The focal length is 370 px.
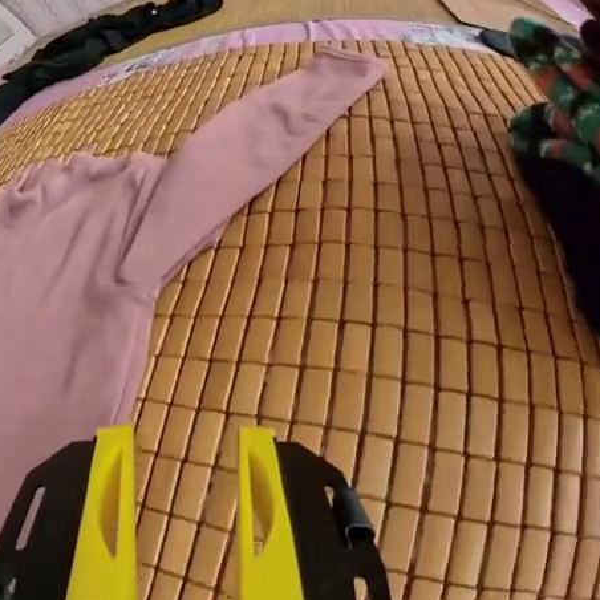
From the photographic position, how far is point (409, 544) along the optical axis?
19.5cm

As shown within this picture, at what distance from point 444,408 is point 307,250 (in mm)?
161

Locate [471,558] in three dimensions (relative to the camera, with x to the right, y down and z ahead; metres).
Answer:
(0.119, 0.142, 0.187)

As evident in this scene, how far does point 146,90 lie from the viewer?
55.1 cm

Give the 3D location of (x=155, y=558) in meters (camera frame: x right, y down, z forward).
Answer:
(-0.090, 0.171, 0.194)

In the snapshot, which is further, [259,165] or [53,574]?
[259,165]

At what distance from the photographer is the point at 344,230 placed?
0.329 m

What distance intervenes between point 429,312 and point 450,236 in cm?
7.9

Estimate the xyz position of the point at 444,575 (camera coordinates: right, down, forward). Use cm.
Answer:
(10.1, 15.2, 18.3)

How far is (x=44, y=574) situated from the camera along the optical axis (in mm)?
45

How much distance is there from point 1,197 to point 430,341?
22.43 inches

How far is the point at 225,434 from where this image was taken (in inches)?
9.52

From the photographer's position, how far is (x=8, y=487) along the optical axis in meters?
0.224

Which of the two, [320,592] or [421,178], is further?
[421,178]

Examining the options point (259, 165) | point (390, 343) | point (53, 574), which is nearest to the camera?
point (53, 574)

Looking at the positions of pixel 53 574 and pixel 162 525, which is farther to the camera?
pixel 162 525

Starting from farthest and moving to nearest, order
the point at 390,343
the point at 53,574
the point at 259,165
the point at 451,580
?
the point at 259,165 → the point at 390,343 → the point at 451,580 → the point at 53,574

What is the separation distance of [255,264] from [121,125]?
0.364m

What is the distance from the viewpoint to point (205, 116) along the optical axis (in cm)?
46.0

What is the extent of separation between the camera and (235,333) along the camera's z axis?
0.285m

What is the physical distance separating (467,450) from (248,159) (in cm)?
31.9

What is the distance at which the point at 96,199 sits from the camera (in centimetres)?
38.7

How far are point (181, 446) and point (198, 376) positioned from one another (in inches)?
2.19
